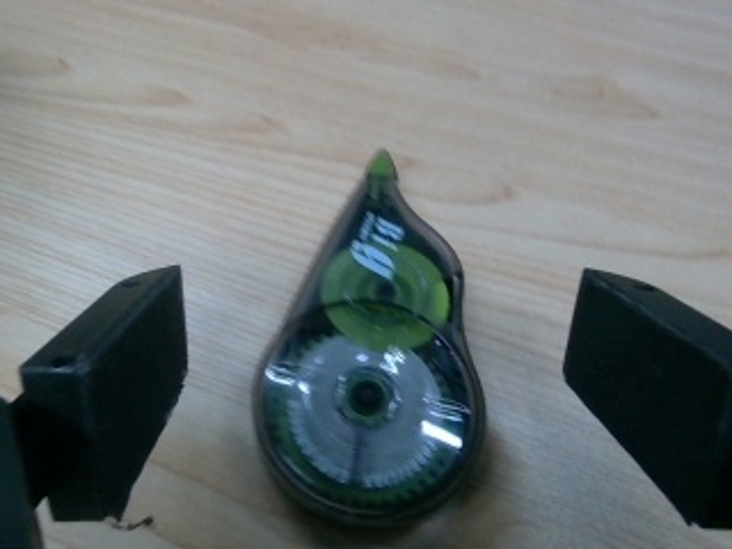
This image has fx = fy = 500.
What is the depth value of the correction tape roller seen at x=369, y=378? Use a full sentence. In this image, the depth of the correction tape roller seen at x=369, y=378 is roughly 4.2 in.
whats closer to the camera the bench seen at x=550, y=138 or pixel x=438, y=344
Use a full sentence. In this photo, of the bench seen at x=550, y=138 and pixel x=438, y=344, the one closer to the camera is pixel x=438, y=344.
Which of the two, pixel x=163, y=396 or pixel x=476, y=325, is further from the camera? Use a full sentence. For pixel x=163, y=396 versus pixel x=476, y=325, the deeper object is pixel x=476, y=325.
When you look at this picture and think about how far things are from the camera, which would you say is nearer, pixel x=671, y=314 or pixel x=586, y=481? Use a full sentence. From the camera's viewpoint, the closer of pixel x=671, y=314 and pixel x=586, y=481 is pixel x=671, y=314.
